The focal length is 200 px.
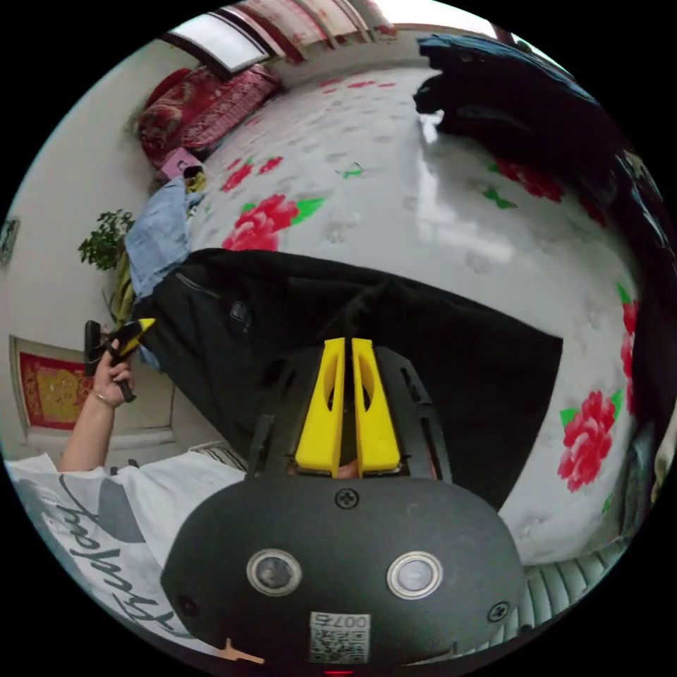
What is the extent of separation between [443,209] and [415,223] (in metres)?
0.05

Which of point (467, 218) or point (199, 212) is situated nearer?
point (467, 218)

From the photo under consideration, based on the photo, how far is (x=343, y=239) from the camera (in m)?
0.27

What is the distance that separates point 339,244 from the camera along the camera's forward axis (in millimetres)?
266

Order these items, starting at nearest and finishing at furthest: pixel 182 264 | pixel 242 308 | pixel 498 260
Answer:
pixel 498 260 → pixel 242 308 → pixel 182 264

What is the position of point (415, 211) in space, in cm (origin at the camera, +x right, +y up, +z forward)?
(10.8, 19.3, 23.3)

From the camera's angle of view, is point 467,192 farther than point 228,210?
No

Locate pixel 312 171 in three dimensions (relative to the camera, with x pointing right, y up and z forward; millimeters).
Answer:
(-59, 379, 326)

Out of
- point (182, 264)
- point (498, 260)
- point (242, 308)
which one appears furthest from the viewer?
point (182, 264)

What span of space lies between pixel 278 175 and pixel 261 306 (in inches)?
15.10

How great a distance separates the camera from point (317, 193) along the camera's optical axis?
0.30 metres

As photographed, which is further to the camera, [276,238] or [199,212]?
[199,212]

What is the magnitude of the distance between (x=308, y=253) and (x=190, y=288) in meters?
0.27

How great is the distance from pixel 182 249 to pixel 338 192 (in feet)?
1.68

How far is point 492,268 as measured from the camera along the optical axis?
0.19 m

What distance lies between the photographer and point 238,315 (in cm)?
29.0

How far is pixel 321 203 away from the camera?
29.5cm

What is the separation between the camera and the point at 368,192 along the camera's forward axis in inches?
10.46

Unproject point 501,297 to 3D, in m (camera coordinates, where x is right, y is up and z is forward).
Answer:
(0.188, 0.058, 0.183)

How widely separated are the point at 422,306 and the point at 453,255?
0.09 meters

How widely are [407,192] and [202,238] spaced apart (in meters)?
0.56

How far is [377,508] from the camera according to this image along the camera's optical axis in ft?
0.14

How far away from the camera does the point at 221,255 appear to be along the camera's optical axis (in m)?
0.31
